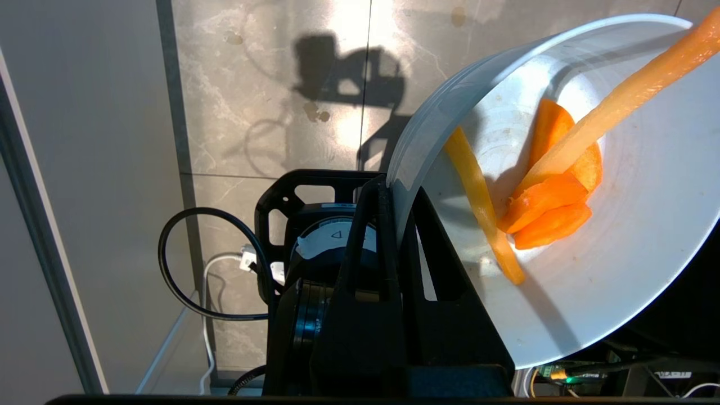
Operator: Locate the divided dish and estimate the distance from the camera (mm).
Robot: no divided dish in view
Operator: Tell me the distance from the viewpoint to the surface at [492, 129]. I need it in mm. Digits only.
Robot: 187
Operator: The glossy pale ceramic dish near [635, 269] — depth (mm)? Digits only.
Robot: 191
